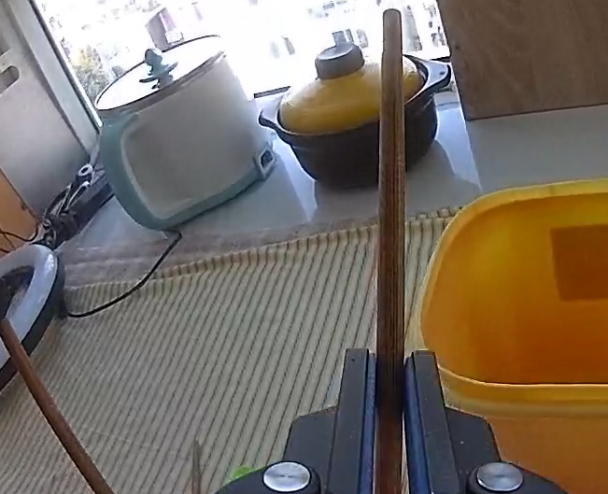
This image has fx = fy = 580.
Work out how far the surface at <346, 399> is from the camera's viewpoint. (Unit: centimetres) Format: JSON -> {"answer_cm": 10.5}
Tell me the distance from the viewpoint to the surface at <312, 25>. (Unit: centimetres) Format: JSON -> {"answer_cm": 69.6}
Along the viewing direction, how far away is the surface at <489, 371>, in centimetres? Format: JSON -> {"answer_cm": 29.3}
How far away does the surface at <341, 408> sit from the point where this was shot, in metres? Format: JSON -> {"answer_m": 0.102}
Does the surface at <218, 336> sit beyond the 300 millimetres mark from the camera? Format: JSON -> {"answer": true}
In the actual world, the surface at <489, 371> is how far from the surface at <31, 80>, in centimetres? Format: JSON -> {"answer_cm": 79.7}
